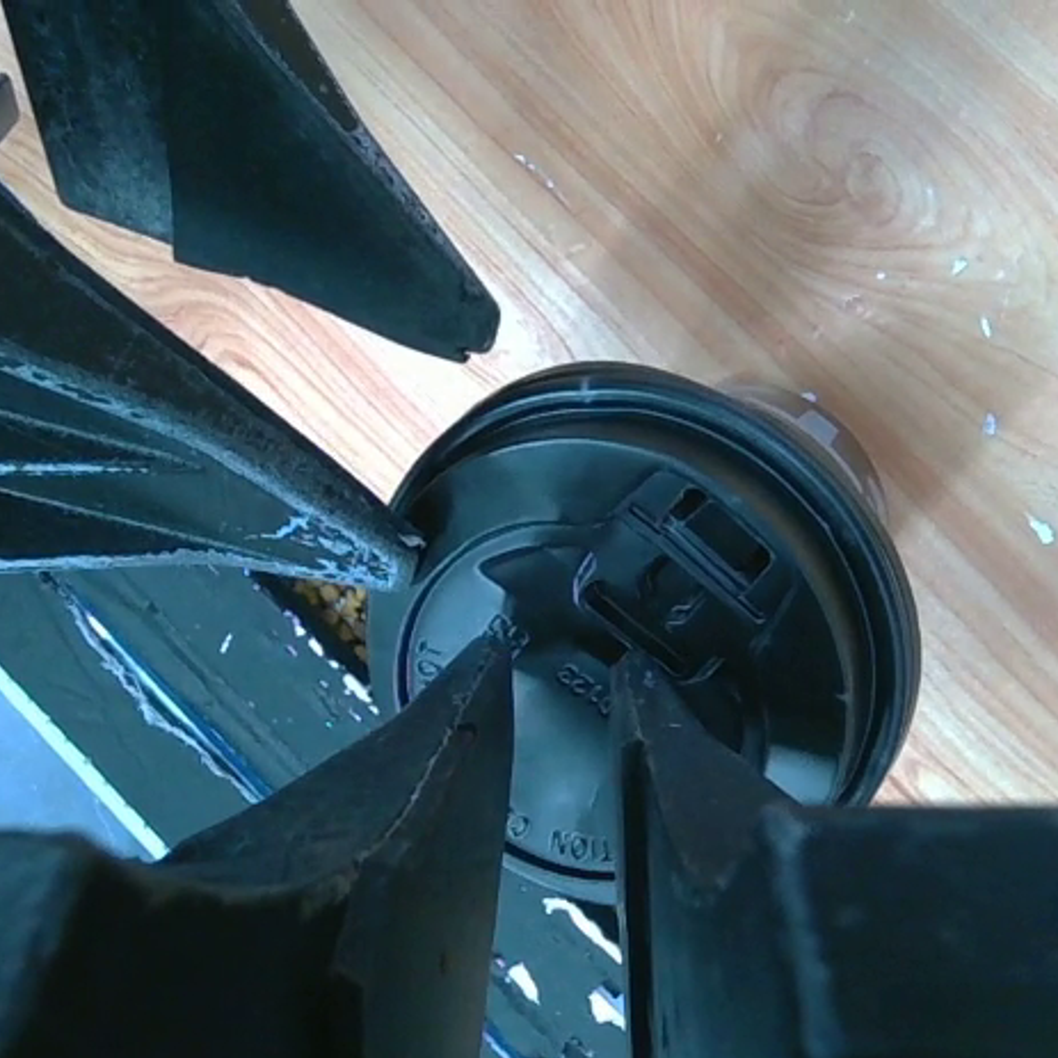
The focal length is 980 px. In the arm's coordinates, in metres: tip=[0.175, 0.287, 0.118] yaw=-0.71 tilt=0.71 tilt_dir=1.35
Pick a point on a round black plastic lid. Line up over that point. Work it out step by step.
Round black plastic lid: pixel (638, 519)
Going straight down, the gripper lands at: (558, 661)
Offset right in the picture: about 0.013 m
Offset up in the picture: about 0.023 m
Picture right, in the arm's axes = (cos(yaw), sin(yaw)) = (cos(-0.71), sin(-0.71)) = (0.758, -0.652)
Picture up, in the arm's axes = (-sin(yaw), cos(yaw)) = (0.652, 0.758)
Move = offset right * picture right + offset up * picture up = 0.013 * (0.758, -0.652) + 0.023 * (0.652, 0.758) = (0.025, 0.009) m
New position = tip + move = (0.175, 0.287) + (0.025, 0.009) = (0.200, 0.296) m
Length of the move = sqrt(0.025^2 + 0.009^2) = 0.027 m
Lined up before the move (within 0.02 m)? 0.027 >= 0.02, so no
